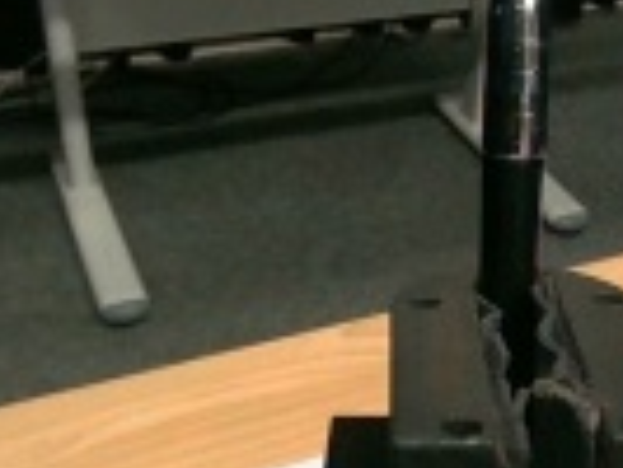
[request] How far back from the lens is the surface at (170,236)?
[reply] It's about 167.6 centimeters away.
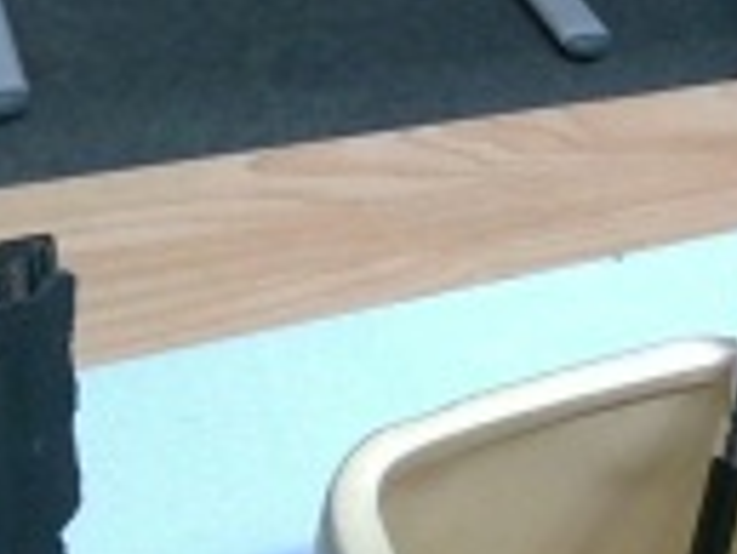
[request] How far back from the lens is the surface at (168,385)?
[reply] It's about 31.5 centimeters away.
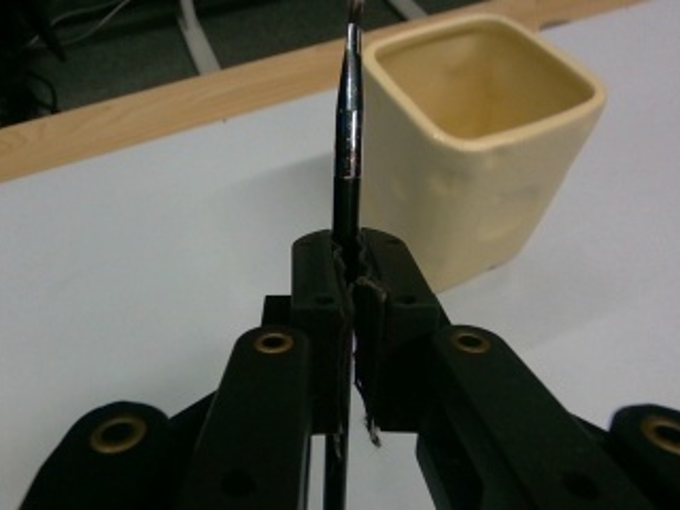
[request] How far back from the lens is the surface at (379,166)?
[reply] It's about 22.1 centimeters away.
